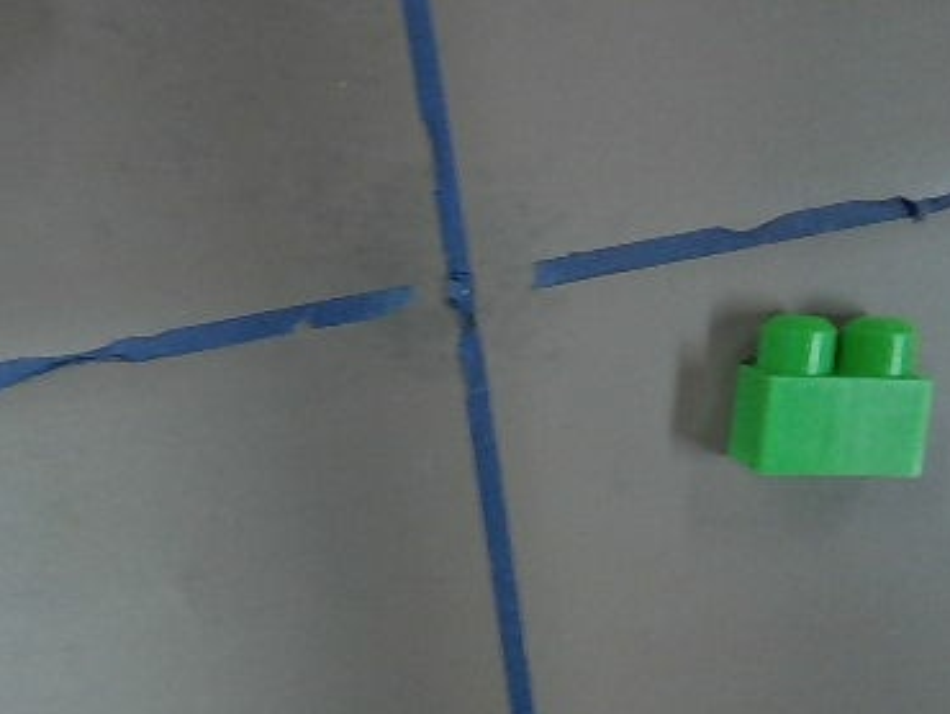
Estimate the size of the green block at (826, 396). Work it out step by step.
Physical size ≈ 6.7 cm
Edge pixels: (739, 394), (931, 399)
Size in the image = √((931 − 739)² + (399 − 394)²) = 192 px
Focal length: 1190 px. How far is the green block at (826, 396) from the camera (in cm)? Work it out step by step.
Depth = focal length × physical size / size in the image = 1190 × 6.7 / 192 = 41.5 cm
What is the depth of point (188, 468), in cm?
44.3
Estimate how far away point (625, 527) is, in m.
0.460
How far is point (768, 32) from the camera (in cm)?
41.9
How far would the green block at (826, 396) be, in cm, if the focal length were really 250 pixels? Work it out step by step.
Depth = focal length × physical size / size in the image = 250 × 6.7 / 192 = 8.7 cm
